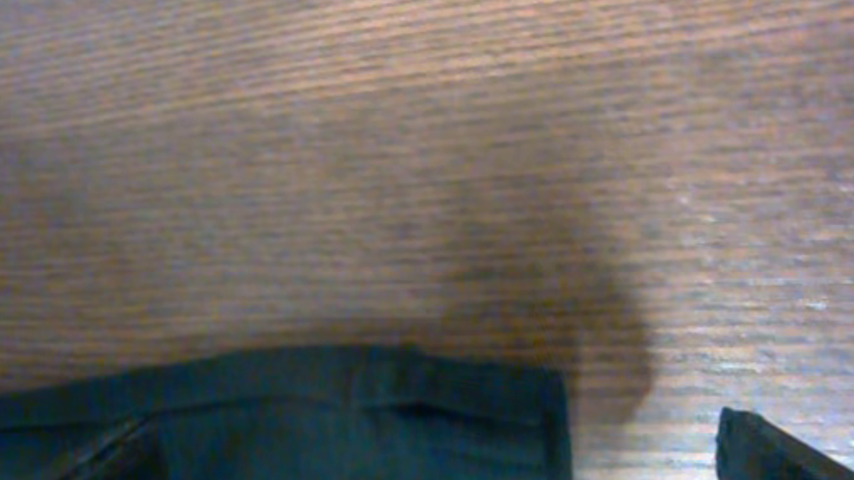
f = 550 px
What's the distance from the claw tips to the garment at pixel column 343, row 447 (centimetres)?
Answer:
That's about 4.3 cm.
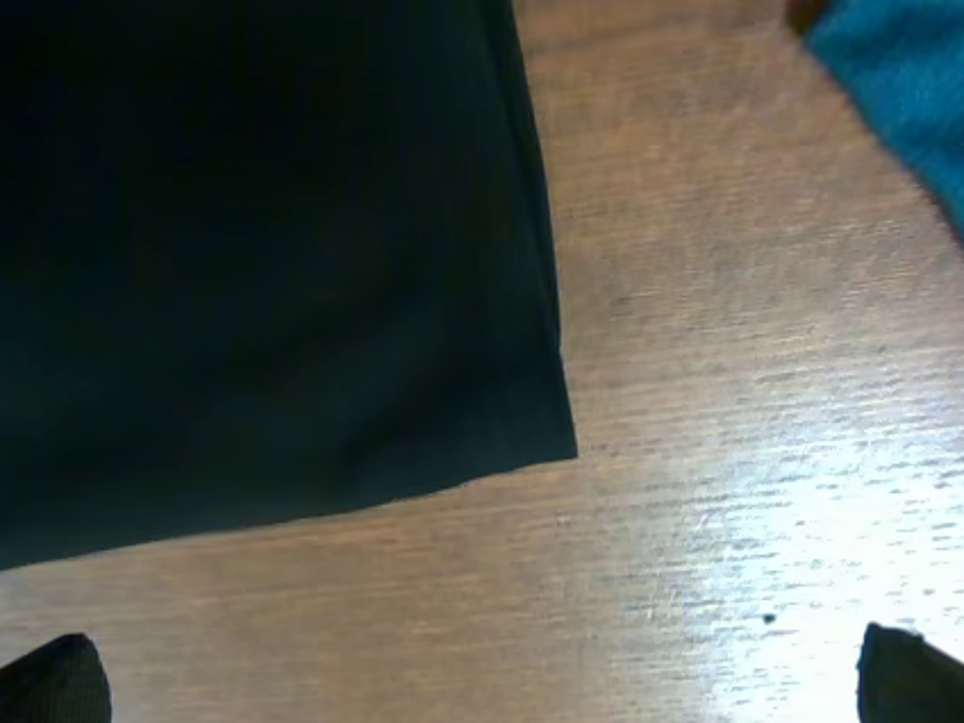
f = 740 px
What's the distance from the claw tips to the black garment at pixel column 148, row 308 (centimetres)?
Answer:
That's about 12.2 cm.
